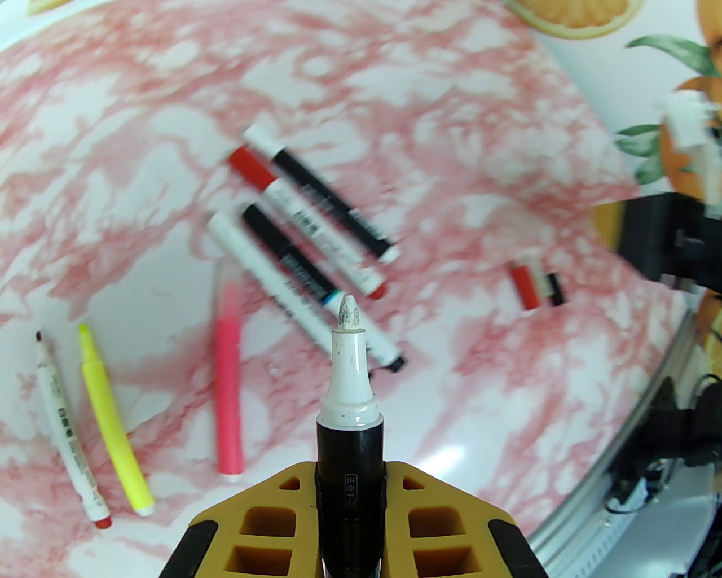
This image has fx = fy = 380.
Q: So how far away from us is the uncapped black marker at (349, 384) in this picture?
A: roughly 7.9 centimetres
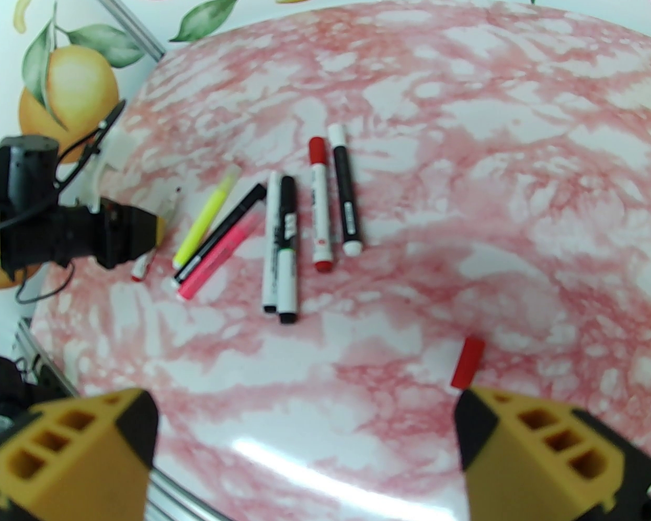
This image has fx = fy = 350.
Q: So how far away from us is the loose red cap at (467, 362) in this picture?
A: roughly 22.1 centimetres
